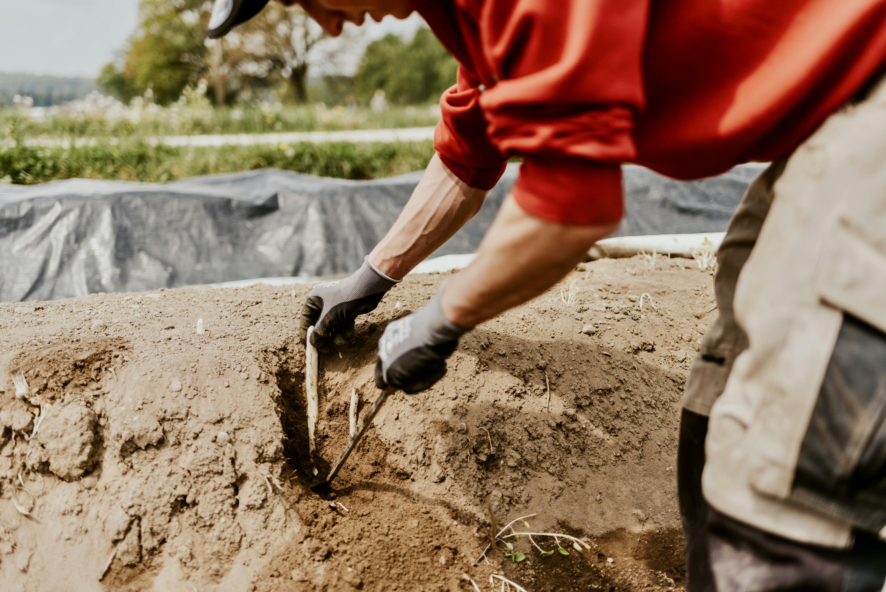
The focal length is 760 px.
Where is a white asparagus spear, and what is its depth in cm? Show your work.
Pixel: (311, 388)
Opposite edges: (310, 326), (312, 454)
Span in pixels = √((312 - 310)² + (454 - 326)²) = 128 px
Actual span ≈ 22.0 cm
Distance from the camera = focal length × actual span / span in pixels = 760 × 22.0 / 128 = 130.6 cm
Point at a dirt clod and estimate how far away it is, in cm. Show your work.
Pixel: (70, 440)
Opposite edges: (69, 404), (70, 480)
Span in pixels = √((70 - 69)² + (480 - 404)²) = 76 px
Actual span ≈ 11.6 cm
Distance from the camera = focal length × actual span / span in pixels = 760 × 11.6 / 76 = 116.0 cm
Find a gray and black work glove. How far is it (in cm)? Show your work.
Pixel: (416, 349)
Opposite edges: (383, 388), (444, 316)
Span in pixels = √((444 - 383)² + (388 - 316)²) = 94 px
Actual span ≈ 11.4 cm
Distance from the camera = focal length × actual span / span in pixels = 760 × 11.4 / 94 = 92.2 cm
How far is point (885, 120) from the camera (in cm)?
71.1
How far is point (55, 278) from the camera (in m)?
1.930
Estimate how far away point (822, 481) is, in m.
0.726
